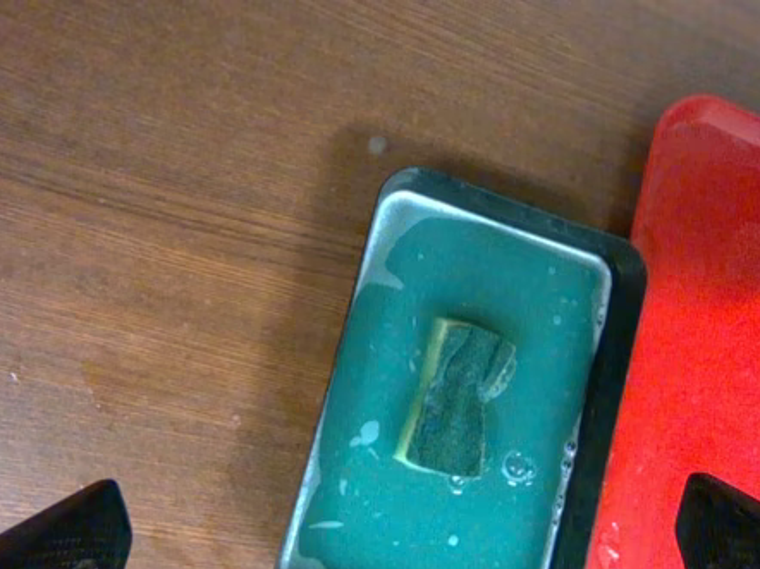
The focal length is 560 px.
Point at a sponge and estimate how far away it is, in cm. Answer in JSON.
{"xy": [468, 367], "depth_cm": 35.8}
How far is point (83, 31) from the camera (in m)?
0.331
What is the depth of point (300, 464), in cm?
34.6
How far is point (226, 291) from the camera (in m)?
0.342
